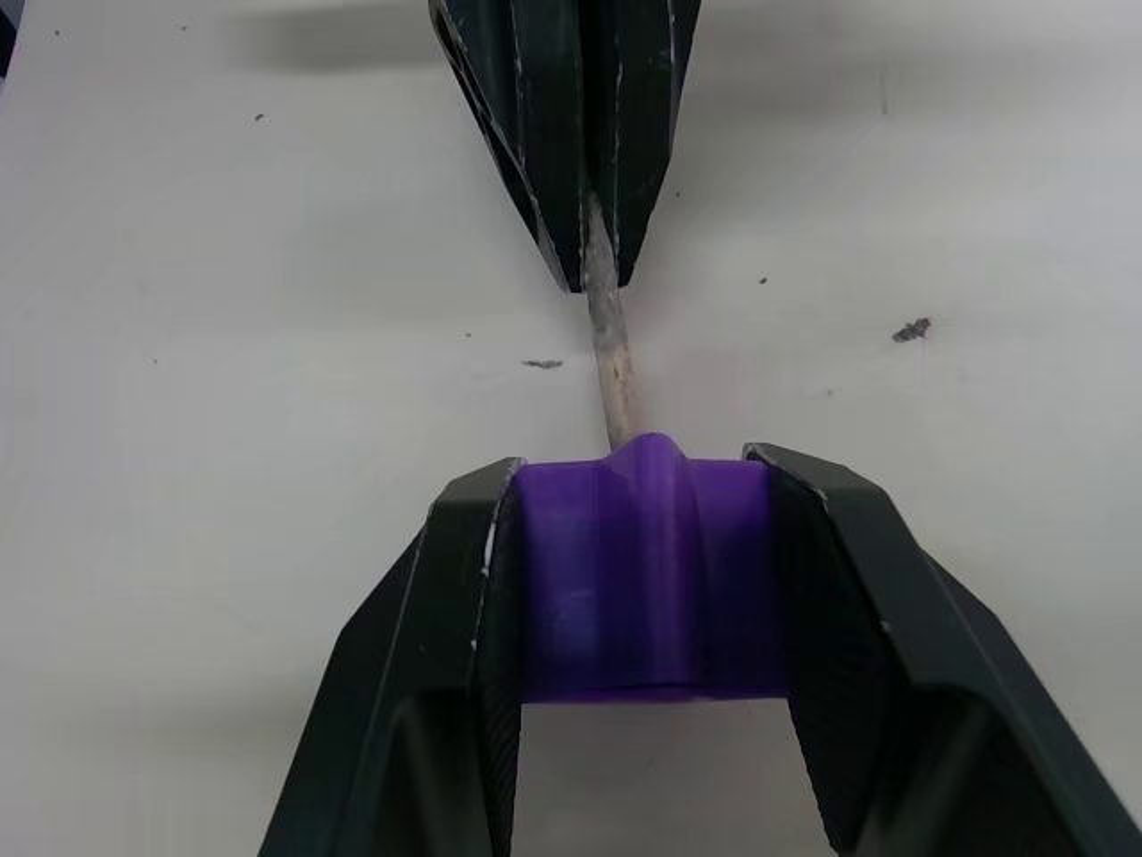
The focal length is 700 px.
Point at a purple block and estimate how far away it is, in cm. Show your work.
Pixel: (652, 590)
Edge pixels: (646, 436), (655, 698)
Size in the image = √((655 − 646)² + (698 − 436)²) = 262 px
Physical size ≈ 2.9 cm
Distance = focal length × physical size / size in the image = 700 × 2.9 / 262 = 7.7 cm
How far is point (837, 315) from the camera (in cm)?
11.2
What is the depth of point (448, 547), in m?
0.071
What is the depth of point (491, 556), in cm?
7.0
